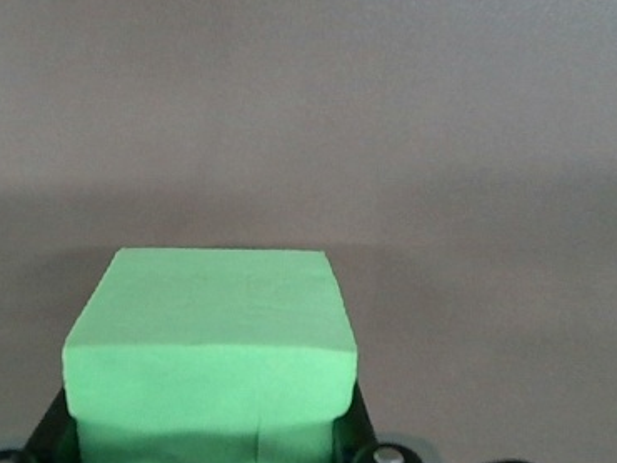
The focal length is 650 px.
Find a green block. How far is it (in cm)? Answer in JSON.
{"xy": [209, 358], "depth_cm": 12.5}
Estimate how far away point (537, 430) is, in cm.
23.0
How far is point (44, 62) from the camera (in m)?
0.213
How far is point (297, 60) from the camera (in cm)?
20.9
